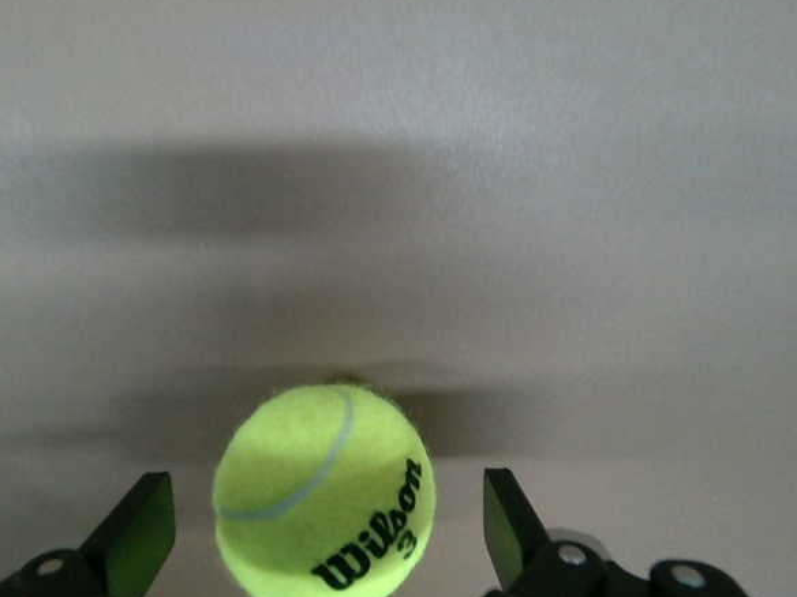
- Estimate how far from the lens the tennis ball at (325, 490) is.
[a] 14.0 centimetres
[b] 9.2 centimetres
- a
